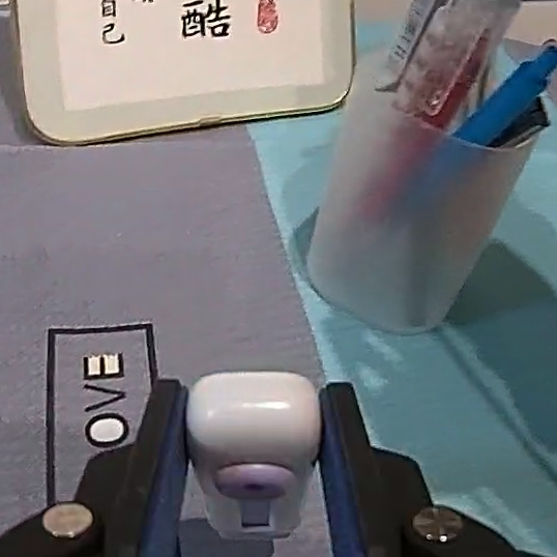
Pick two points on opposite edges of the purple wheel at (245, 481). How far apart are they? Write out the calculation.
Actual span ≈ 1.4 cm
Edge pixels: (214, 481), (291, 481)
Apparent span = 291 − 214 = 77 px
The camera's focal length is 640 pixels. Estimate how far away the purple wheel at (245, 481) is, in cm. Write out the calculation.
Depth = focal length × actual span / apparent span = 640 × 1.4 / 77 = 11.6 cm
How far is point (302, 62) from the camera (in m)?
0.35
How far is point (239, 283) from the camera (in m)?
0.26
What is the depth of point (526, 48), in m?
0.52
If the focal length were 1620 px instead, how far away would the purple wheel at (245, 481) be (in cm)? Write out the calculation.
Depth = focal length × actual span / apparent span = 1620 × 1.4 / 77 = 29.5 cm
